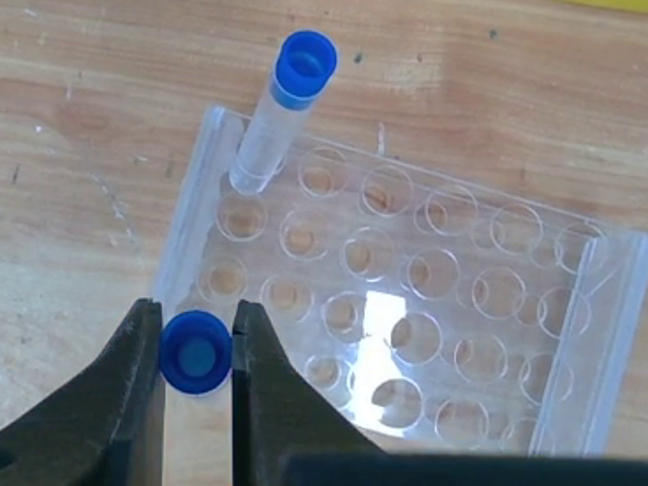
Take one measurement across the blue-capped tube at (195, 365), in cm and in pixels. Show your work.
Physical size ≈ 1.3 cm
Edge pixels: (195, 310), (195, 395)
Size in the image = 395 - 310 = 85 px
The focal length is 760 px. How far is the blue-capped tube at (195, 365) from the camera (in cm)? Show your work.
Depth = focal length * physical size / size in the image = 760 * 1.3 / 85 = 11.6 cm
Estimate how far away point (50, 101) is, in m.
0.26
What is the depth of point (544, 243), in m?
0.24
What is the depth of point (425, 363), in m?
0.24
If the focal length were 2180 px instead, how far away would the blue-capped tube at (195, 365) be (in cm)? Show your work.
Depth = focal length * physical size / size in the image = 2180 * 1.3 / 85 = 33.3 cm
